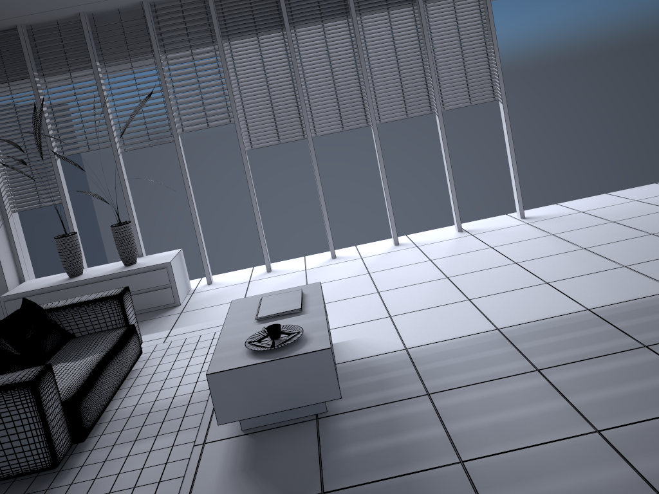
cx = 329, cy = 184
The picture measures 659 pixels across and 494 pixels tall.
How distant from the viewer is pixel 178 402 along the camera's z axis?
349 centimetres

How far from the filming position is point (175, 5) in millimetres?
6146

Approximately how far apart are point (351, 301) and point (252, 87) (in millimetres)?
2640

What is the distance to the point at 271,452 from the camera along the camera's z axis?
276 cm

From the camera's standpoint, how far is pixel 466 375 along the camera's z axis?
3.12 m

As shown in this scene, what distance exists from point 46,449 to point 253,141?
3796mm

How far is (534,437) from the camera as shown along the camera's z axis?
248cm

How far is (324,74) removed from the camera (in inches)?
242

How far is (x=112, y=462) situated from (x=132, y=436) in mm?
231

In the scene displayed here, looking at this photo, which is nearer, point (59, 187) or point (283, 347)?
point (283, 347)

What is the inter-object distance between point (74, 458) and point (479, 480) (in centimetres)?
216

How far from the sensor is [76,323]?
421cm

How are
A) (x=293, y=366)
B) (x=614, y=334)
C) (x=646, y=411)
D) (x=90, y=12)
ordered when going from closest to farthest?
(x=646, y=411) < (x=293, y=366) < (x=614, y=334) < (x=90, y=12)

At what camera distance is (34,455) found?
113 inches

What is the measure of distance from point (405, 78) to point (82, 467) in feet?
15.4

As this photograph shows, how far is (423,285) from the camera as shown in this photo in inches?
187

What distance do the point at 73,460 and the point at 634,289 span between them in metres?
3.61

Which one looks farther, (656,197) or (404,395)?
(656,197)

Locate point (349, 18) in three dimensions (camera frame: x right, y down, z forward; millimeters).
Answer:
(217, -1772, 6067)

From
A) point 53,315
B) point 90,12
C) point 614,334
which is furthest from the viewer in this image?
point 90,12

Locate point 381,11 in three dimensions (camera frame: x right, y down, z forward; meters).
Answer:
(0.56, -1.85, 6.08)

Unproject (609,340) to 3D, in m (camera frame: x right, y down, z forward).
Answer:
(1.58, 0.88, 3.20)

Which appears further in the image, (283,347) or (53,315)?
(53,315)
